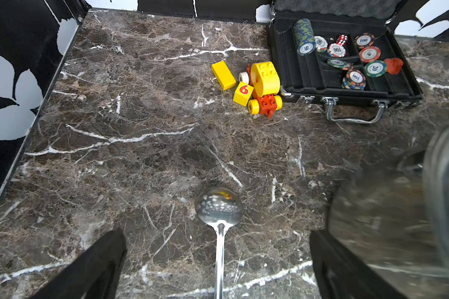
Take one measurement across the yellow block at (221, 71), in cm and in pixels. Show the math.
Actual size ≈ 6.2 cm
Opposite edges: (216, 62), (230, 87)
Size in pixels = √((230 − 216)² + (87 − 62)²) = 29 px
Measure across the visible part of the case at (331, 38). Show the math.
Actual size ≈ 30.3 cm
Opposite edges: (268, 34), (397, 44)
Size in pixels = √((397 − 268)² + (44 − 34)²) = 129 px
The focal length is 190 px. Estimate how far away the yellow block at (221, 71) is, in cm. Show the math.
Depth = focal length × actual size / size in pixels = 190 × 6.2 / 29 = 40.6 cm
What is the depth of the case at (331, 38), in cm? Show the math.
Depth = focal length × actual size / size in pixels = 190 × 30.3 / 129 = 44.6 cm
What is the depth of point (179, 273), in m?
0.267
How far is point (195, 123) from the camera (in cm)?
36.5
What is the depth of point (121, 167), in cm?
32.1
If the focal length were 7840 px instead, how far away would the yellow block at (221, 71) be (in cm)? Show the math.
Depth = focal length × actual size / size in pixels = 7840 × 6.2 / 29 = 1676.1 cm
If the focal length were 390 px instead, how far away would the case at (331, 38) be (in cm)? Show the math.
Depth = focal length × actual size / size in pixels = 390 × 30.3 / 129 = 91.6 cm
